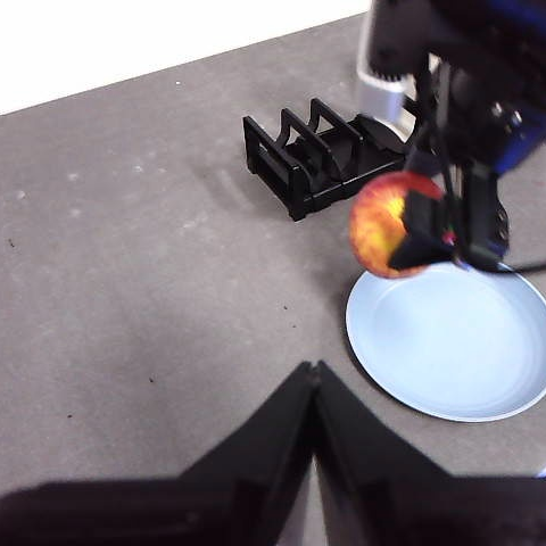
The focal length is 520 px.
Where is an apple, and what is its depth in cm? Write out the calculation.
Pixel: (378, 232)
Opposite edges: (379, 276), (404, 171)
Span in pixels = √((404 - 379)² + (276 - 171)²) = 108 px
Physical span ≈ 8.4 cm
Distance from the camera = focal length × physical span / span in pixels = 520 × 8.4 / 108 = 40.4 cm
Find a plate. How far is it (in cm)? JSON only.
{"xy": [461, 344], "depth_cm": 49.1}
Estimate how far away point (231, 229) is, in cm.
60.2
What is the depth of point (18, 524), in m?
0.052
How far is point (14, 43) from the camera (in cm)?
70.4
